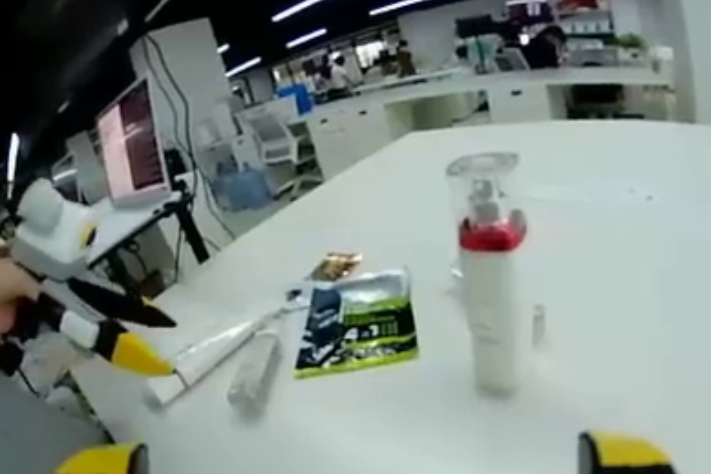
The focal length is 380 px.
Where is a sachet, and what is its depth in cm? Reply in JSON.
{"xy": [357, 326], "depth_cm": 37.7}
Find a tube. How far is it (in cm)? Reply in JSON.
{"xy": [211, 354], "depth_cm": 37.6}
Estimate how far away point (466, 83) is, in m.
2.568
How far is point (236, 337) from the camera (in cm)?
40.2
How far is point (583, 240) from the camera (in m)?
0.394
